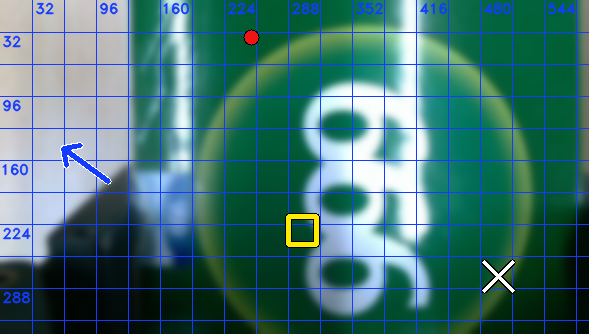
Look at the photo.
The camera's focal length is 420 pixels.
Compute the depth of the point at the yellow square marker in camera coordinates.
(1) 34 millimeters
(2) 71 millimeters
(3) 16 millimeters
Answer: (2)
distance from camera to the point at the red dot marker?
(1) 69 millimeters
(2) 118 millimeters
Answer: (1)
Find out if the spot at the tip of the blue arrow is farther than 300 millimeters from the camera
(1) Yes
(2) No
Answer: (2)
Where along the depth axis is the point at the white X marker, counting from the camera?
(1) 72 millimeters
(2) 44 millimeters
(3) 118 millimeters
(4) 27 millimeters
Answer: (1)
